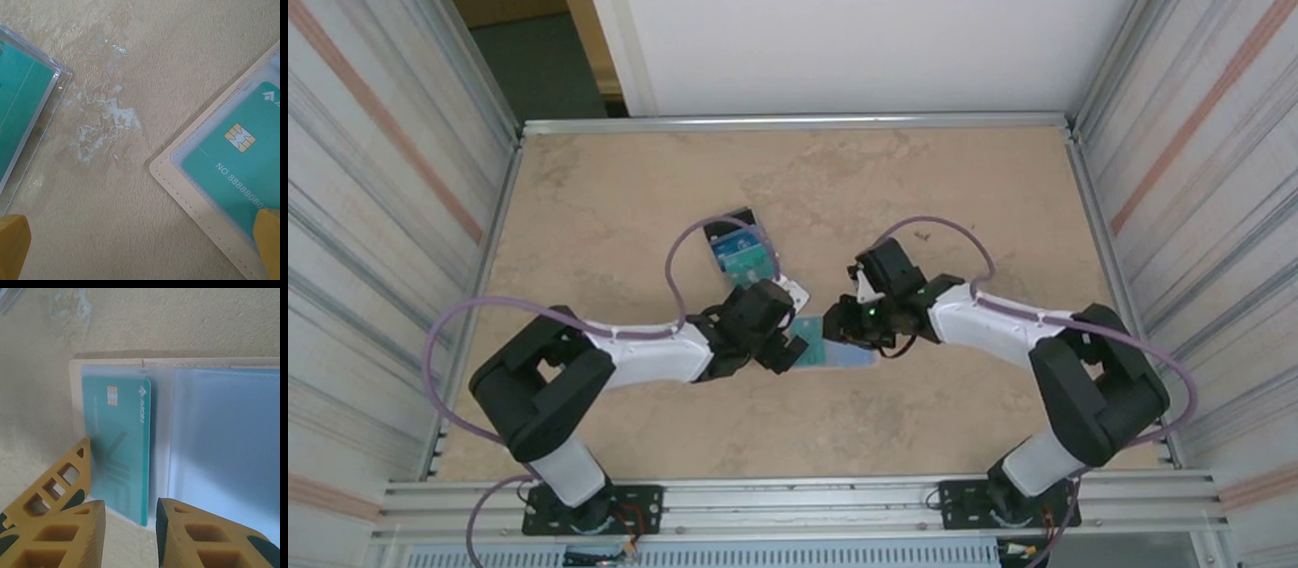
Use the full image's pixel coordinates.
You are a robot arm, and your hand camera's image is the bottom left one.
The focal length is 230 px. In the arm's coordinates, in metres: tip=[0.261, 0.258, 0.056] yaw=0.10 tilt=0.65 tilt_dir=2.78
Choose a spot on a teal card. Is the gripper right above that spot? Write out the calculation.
Teal card: at (117, 445)
Spot straight below the gripper: (173, 477)
Gap right in the picture ~ -0.033 m
Gap up in the picture ~ 0.014 m
Picture right, in the arm's axes = (cos(yaw), sin(yaw)) = (cos(0.10), sin(0.10)) = (0.995, 0.100)
Picture up, in the arm's axes = (-sin(yaw), cos(yaw)) = (-0.100, 0.995)
Move = gap right * picture right + gap up * picture up = -0.033 * (0.995, 0.100) + 0.014 * (-0.100, 0.995) = (-0.034, 0.011) m
Goal = tip + move = (0.261, 0.258) + (-0.034, 0.011) = (0.227, 0.269) m
Length of the move = sqrt((-0.034)**2 + 0.011**2) = 0.036 m
Lined up (within 0.02 m)? 0.036 >= 0.02, so no
